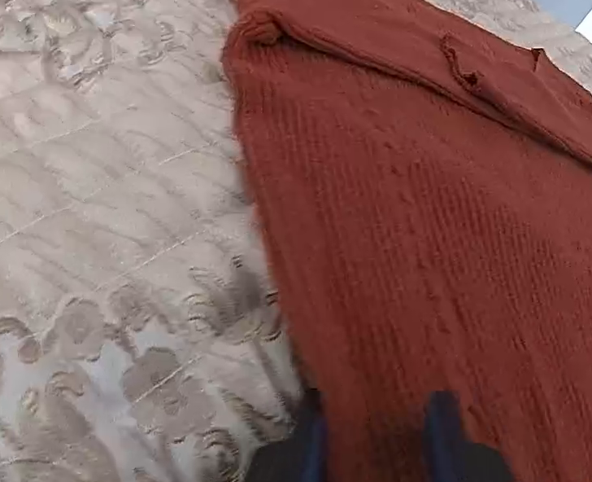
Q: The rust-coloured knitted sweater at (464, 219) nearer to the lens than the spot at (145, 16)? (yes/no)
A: yes
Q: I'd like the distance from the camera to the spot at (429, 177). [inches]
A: 7.3
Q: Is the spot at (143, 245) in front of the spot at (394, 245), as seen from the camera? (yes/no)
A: yes
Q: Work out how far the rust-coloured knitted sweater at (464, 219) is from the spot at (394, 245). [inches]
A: 1.5
